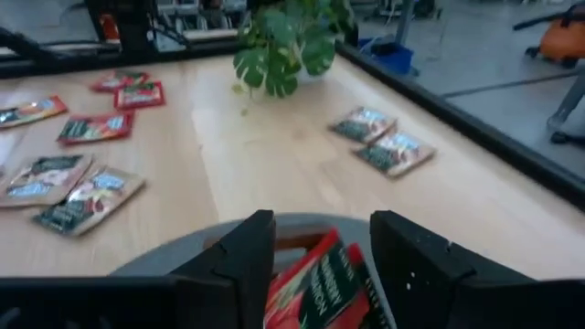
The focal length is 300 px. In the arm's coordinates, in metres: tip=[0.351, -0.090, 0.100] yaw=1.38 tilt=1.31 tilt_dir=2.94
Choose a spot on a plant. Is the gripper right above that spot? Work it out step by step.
Plant: pixel (287, 36)
Where the gripper would land: (316, 279)
Error right in the image ≈ -0.018 m
Error up in the image ≈ 0.338 m
Image right, in the arm's axes = (cos(yaw), sin(yaw)) = (cos(1.38), sin(1.38)) = (0.190, 0.982)
Image up, in the arm's axes = (-sin(yaw), cos(yaw)) = (-0.982, 0.190)
Move = error right * image right + error up * image up = -0.018 * (0.190, 0.982) + 0.338 * (-0.982, 0.190) = (-0.335, 0.047) m
Target = tip + move = (0.351, -0.090) + (-0.335, 0.047) = (0.016, -0.043) m
Distance to move = sqrt((-0.335)^2 + 0.047^2) = 0.338 m
Lined up (within 0.02 m)? 0.338 >= 0.02, so no
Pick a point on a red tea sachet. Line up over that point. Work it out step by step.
Red tea sachet: pixel (88, 128)
Where the gripper would land: (316, 279)
Error right in the image ≈ -0.256 m
Error up in the image ≈ 0.235 m
Image right, in the arm's axes = (cos(yaw), sin(yaw)) = (cos(1.38), sin(1.38)) = (0.190, 0.982)
Image up, in the arm's axes = (-sin(yaw), cos(yaw)) = (-0.982, 0.190)
Move = error right * image right + error up * image up = -0.256 * (0.190, 0.982) + 0.235 * (-0.982, 0.190) = (-0.279, -0.207) m
Target = tip + move = (0.351, -0.090) + (-0.279, -0.207) = (0.072, -0.297) m
Distance to move = sqrt((-0.279)^2 + (-0.207)^2) = 0.347 m
Lined up before the move (within 0.02 m)? 0.347 >= 0.02, so no
